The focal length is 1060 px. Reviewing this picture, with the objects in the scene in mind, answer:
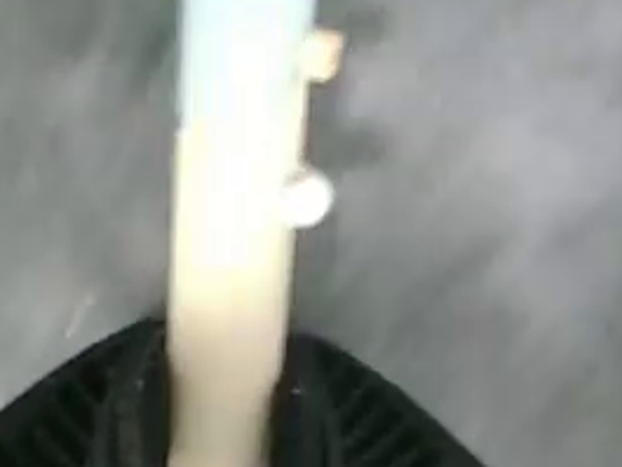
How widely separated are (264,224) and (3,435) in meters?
0.033

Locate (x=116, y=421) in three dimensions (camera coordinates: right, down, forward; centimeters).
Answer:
(-2.0, 1.9, 10.9)

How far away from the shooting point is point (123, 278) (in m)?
0.114

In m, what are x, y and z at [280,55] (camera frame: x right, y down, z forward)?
(-0.003, -0.017, 0.098)

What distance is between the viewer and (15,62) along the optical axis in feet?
0.336

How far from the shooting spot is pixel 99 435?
0.106 metres

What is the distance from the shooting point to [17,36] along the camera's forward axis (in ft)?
0.332

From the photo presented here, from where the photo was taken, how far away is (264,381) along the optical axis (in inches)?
4.50

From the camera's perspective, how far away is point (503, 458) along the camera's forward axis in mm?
124

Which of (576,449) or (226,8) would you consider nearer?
(226,8)

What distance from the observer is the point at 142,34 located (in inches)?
4.03

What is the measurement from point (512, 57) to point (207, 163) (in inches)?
1.24

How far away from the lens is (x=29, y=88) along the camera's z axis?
0.104 m

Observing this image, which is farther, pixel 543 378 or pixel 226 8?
pixel 543 378

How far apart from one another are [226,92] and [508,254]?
0.113 ft

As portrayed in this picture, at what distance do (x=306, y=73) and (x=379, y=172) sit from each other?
13mm

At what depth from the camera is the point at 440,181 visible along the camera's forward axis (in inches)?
4.23

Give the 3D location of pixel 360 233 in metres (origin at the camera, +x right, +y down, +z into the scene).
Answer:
(0.005, 0.000, 0.110)

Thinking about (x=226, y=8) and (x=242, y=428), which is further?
(x=242, y=428)
